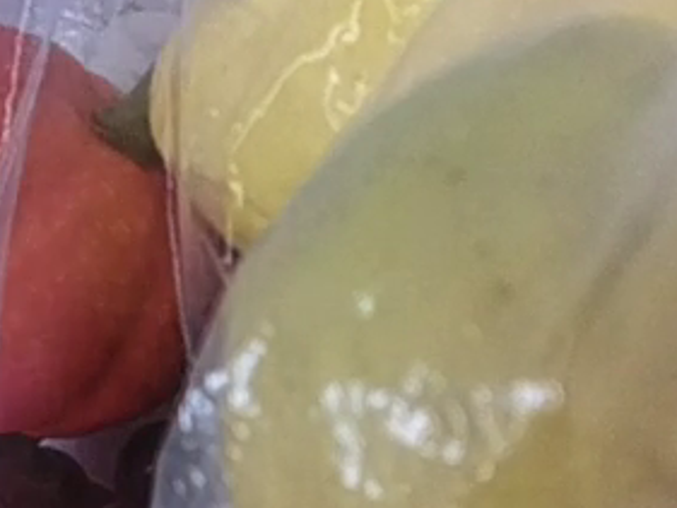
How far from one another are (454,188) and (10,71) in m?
0.080

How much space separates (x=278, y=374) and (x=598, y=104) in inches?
1.44

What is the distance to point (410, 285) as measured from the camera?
0.066m

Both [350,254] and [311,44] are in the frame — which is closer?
[350,254]

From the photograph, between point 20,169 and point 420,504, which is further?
point 20,169

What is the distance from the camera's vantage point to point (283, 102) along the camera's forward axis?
0.093 meters

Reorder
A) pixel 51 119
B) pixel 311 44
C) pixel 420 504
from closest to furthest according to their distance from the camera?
pixel 420 504, pixel 311 44, pixel 51 119

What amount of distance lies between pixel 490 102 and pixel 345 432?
0.101ft

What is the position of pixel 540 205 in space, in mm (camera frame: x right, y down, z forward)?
(17, -4, 67)

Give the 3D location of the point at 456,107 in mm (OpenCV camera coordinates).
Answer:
(10, -13, 72)

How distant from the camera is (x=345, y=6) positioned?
0.302ft

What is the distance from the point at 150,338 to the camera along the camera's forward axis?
117 millimetres

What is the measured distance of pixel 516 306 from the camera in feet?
0.210

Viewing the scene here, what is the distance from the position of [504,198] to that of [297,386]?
0.90 inches

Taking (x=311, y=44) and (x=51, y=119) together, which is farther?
(x=51, y=119)

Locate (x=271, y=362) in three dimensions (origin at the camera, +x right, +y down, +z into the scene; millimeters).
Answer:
(-6, 9, 69)

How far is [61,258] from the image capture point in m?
0.109

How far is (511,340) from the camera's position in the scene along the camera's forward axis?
6.3 centimetres

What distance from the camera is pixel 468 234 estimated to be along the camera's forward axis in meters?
0.066

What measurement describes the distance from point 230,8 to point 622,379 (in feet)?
0.212

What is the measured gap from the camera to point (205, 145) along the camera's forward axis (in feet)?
0.321

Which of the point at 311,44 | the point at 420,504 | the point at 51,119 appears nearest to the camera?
the point at 420,504
